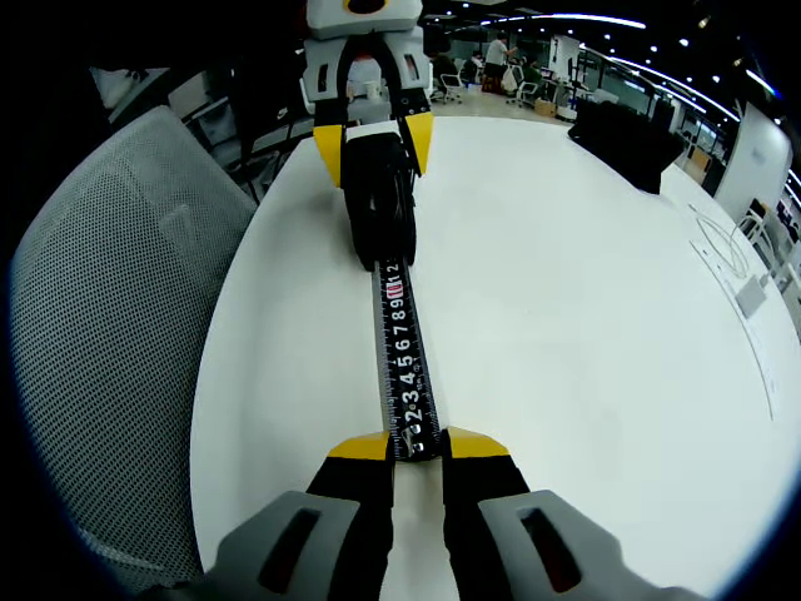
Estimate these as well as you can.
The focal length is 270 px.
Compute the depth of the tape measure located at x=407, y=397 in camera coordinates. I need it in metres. About 0.129 metres
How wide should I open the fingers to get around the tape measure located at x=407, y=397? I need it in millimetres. About 26 millimetres
